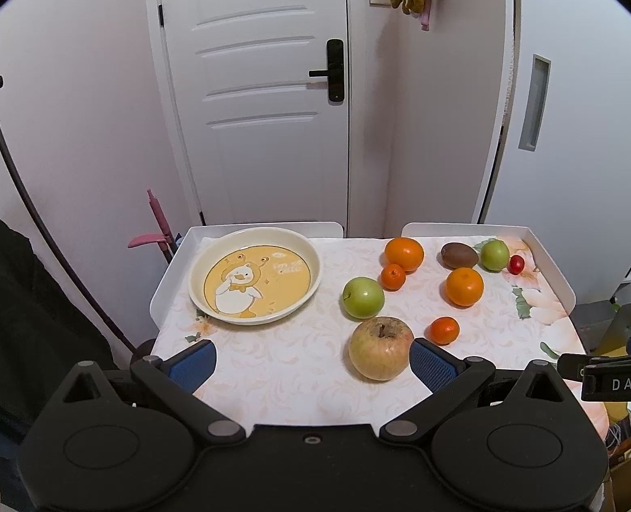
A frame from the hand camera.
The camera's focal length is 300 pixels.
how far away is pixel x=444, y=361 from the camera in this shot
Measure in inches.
4.2 inches
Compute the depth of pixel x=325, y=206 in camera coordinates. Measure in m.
1.482 meters
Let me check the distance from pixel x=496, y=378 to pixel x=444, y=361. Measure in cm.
2.5 centimeters
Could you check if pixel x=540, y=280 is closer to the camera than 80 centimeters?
yep
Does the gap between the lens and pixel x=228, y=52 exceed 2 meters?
nope
